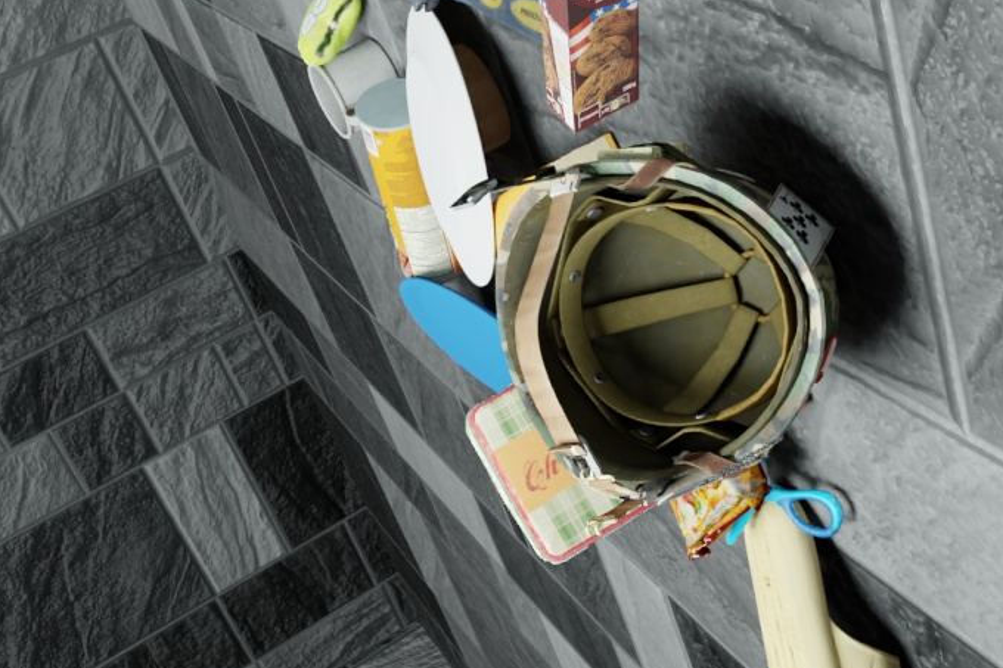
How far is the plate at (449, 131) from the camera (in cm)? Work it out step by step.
Opposite edges: (418, 9), (479, 285)
Physical size across the view: about 23.8 cm
Size in pixels = sqrt((479 - 418)^2 + (285 - 9)^2) = 283 px
Focal length: about 1350 px
Depth = focal length * physical size / size in pixels = 1350 * 23.8 / 283 = 113.5 cm
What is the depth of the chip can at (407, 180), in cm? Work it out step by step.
Opposite edges: (378, 82), (434, 280)
Physical size across the view: about 20.5 cm
Size in pixels = sqrt((434 - 378)^2 + (280 - 82)^2) = 206 px
Depth = focal length * physical size / size in pixels = 1350 * 20.5 / 206 = 134.3 cm
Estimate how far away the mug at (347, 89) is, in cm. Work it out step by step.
Opposite edges: (319, 106), (396, 67)
Physical size across the view: about 8.8 cm
Size in pixels = sqrt((396 - 319)^2 + (106 - 67)^2) = 86 px
Depth = focal length * physical size / size in pixels = 1350 * 8.8 / 86 = 138.1 cm
